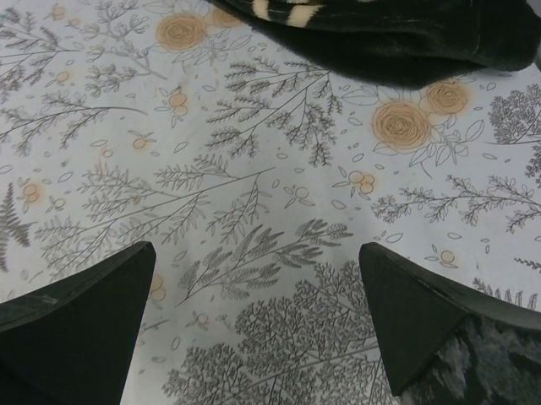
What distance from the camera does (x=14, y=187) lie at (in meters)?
0.238

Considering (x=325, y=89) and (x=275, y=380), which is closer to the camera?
(x=275, y=380)

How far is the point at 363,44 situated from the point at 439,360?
9.08 inches

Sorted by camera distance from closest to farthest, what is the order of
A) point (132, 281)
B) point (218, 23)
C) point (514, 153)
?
point (132, 281)
point (514, 153)
point (218, 23)

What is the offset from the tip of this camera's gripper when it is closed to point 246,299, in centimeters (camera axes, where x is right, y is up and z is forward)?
(-0.8, -3.7, 6.2)

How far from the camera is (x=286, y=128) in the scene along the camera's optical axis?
252 millimetres

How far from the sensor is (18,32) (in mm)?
289

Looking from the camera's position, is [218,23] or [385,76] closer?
[385,76]

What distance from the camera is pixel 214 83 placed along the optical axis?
0.267 meters

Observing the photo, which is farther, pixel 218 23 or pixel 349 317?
pixel 218 23

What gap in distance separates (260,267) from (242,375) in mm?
60

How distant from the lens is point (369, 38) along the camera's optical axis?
0.850ft

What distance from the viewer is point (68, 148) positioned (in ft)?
0.816

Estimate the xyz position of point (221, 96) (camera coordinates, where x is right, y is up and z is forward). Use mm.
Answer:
(-35, 76, 262)

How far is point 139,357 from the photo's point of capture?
200 mm

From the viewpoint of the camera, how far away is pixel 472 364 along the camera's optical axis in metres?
0.074

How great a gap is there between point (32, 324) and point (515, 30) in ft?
0.987

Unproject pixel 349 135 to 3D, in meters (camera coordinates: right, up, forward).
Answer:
(0.053, 0.045, 0.249)

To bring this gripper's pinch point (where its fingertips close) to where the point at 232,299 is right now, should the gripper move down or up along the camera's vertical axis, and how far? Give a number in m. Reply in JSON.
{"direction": "down", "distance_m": 0.037}

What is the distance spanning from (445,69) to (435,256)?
0.132 metres

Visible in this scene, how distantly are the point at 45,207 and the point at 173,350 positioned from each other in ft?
0.417

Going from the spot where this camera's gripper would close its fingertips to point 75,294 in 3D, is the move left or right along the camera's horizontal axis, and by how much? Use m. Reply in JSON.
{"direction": "left", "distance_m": 0.042}

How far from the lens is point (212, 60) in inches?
10.81

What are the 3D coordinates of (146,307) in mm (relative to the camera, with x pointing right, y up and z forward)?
(-72, -61, 210)

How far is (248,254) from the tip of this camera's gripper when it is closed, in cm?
7.3

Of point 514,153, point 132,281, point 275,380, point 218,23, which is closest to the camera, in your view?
point 132,281

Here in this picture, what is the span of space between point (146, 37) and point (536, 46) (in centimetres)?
27.4
